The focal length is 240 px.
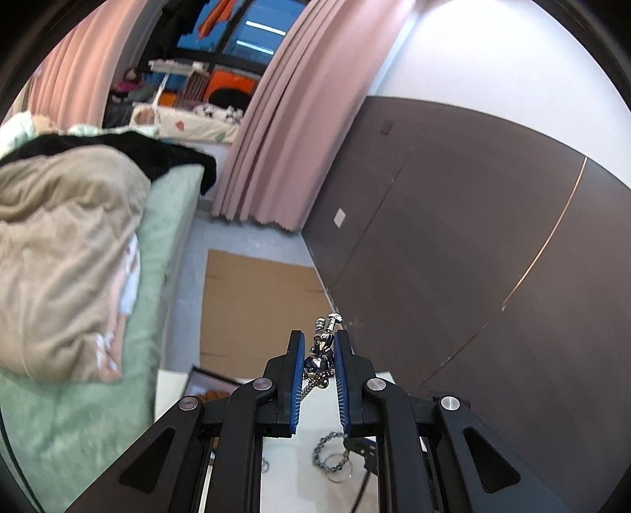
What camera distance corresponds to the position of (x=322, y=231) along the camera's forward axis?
1599 mm

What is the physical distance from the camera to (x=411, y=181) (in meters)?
0.959

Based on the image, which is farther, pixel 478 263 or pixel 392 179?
pixel 392 179

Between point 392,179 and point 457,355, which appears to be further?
point 392,179

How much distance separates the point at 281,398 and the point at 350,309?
115.5 cm

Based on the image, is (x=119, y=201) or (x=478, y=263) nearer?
(x=119, y=201)

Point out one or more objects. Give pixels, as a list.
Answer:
- silver charm chain (322, 347)

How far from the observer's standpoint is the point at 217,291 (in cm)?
107.5

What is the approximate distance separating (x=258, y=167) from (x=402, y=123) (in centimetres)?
89.0

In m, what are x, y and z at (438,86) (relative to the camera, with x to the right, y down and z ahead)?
(0.620, -0.960, 0.844)

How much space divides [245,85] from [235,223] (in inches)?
53.26

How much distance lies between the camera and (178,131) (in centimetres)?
115.6

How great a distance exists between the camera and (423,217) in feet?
2.895

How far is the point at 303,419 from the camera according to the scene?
333mm

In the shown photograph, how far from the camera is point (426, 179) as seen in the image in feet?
2.885

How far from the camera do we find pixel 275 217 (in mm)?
1711

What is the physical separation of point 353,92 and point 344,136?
335 mm

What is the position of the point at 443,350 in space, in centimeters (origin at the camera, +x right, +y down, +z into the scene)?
(42.5, 25.5, 71.1)
